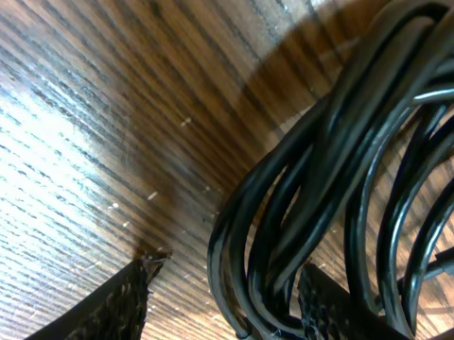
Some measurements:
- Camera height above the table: 6.9 centimetres
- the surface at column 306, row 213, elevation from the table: 1.5 centimetres
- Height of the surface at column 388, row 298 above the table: 1.5 centimetres
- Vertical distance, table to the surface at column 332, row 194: 1.6 centimetres
